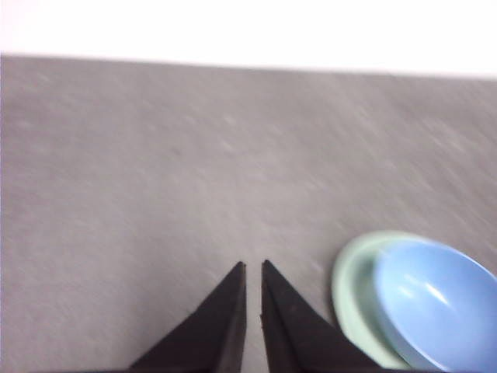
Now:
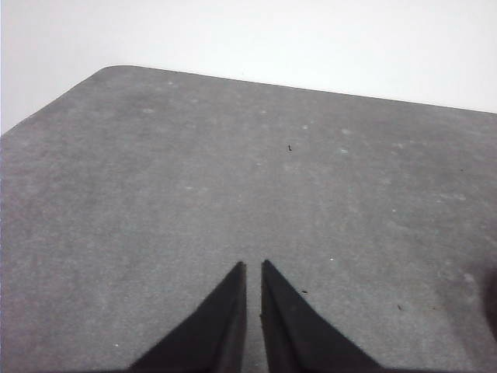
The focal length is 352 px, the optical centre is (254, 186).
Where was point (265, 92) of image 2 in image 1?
[150, 76]
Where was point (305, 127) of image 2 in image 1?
[192, 120]
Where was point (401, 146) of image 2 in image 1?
[279, 129]
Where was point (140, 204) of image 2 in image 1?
[35, 251]
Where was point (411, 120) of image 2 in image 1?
[291, 92]
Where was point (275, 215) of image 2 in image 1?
[165, 235]
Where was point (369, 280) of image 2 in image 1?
hidden
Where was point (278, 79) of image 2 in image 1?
[163, 57]
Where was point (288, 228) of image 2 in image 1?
[177, 246]
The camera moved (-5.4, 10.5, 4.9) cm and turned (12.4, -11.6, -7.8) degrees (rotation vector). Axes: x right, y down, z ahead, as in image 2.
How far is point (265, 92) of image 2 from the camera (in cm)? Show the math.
In image 1: (150, 76)
Lens distortion: small
With the camera's turn undone = (150, 76) rotated by (-12.4, 11.6, 7.8) degrees = (236, 150)
Shift in y = 150 - 92 = 58 px
Pixels from centre = 150 - 186 = -36 px
Depth = (focal length * move down - pixels from centre * move ahead) / shift = (352 * 10.5 - (-36) * 4.9) / 58 = (3696 - (-176.4)) / 58 = 3872.4 / 58 = 66.8 cm
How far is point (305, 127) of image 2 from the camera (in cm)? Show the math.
In image 1: (192, 120)
Lens distortion: small
With the camera's turn undone = (192, 120) rotated by (-12.4, 11.6, 7.8) degrees = (269, 195)
Shift in y = 195 - 127 = 68 px
Pixels from centre = 195 - 186 = 9 px
Depth = (focal length * move down - pixels from centre * move ahead) / shift = (352 * 10.5 - 9 * 4.9) / 68 = (3696 - 44.1) / 68 = 3651.9 / 68 = 53.7 cm
